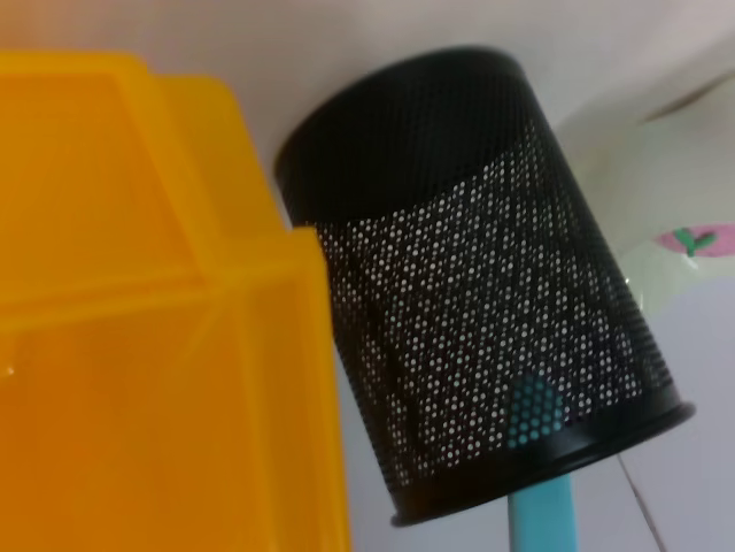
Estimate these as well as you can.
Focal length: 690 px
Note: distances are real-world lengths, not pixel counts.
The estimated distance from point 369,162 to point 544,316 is 6 centimetres.
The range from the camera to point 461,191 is 17 centimetres.
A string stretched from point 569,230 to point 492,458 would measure 6 centimetres.
